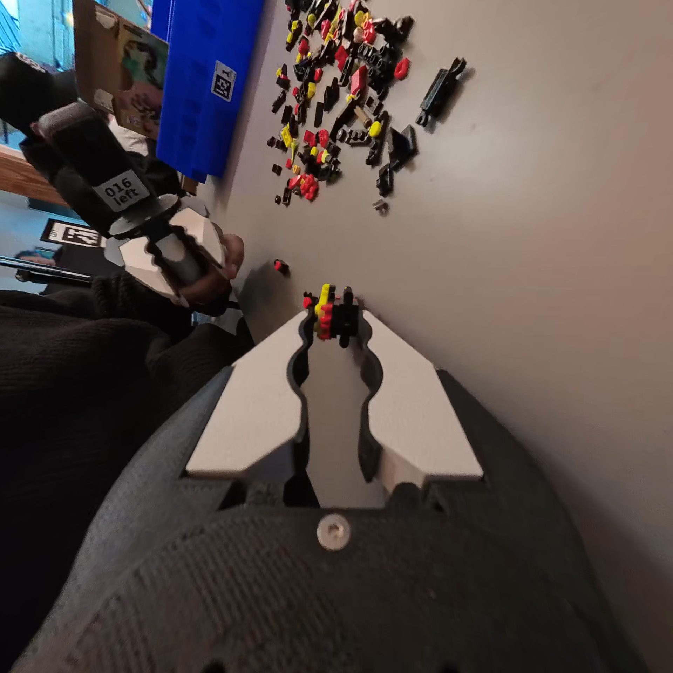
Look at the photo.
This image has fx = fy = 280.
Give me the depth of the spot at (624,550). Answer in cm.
7.7 centimeters
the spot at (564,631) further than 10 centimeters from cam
no
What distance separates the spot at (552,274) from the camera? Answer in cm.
9.7 centimeters
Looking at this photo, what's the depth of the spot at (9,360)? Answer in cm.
23.4 centimeters
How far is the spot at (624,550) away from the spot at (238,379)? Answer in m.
0.119 meters
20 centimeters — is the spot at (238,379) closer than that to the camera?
yes
